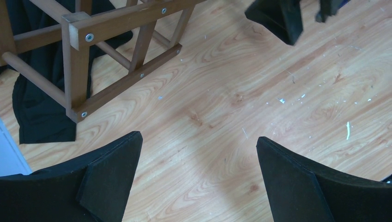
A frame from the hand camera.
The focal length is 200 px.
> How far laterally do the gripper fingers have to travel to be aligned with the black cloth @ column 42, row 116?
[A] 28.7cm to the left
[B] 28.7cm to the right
[A] 28.7cm to the left
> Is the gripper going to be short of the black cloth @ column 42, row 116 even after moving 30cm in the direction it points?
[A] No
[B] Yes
[A] No
